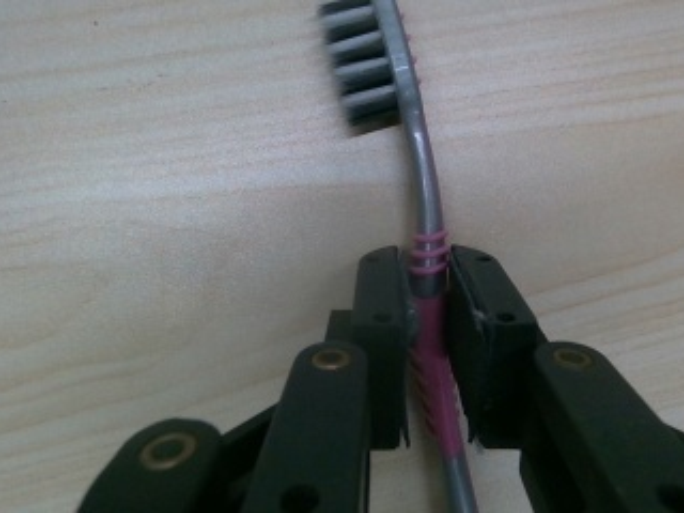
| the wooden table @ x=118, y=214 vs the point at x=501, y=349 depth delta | 3.7 cm |
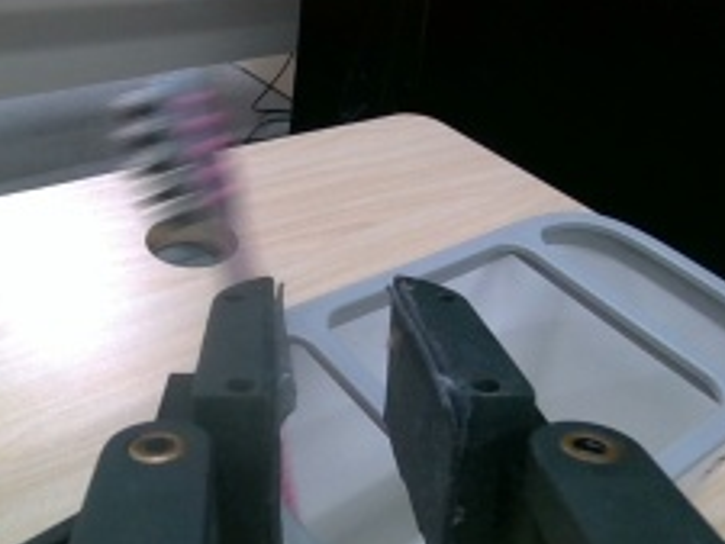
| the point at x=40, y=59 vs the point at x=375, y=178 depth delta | 92.3 cm |
